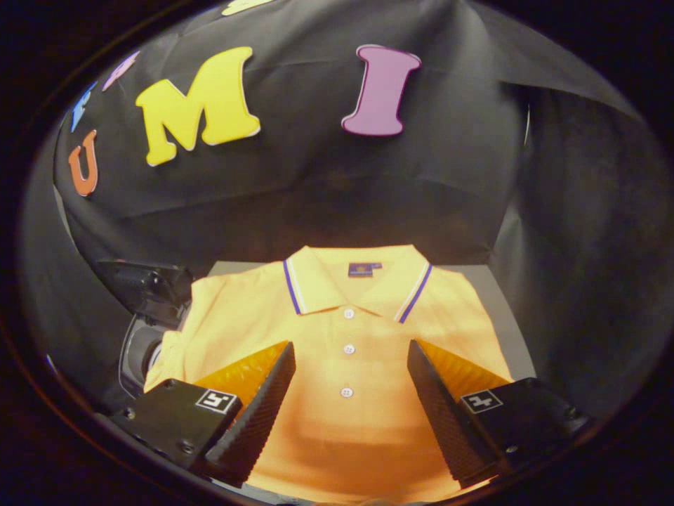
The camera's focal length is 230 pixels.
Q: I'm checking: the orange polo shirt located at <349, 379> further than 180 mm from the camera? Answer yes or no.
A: no
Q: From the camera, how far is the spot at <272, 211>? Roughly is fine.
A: 595 mm
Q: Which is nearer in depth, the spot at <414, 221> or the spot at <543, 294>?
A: the spot at <543, 294>
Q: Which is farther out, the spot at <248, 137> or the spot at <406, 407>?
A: the spot at <248, 137>
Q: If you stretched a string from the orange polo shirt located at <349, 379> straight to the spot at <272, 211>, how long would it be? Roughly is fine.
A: 548 mm
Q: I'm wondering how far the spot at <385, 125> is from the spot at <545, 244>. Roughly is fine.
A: 493 mm
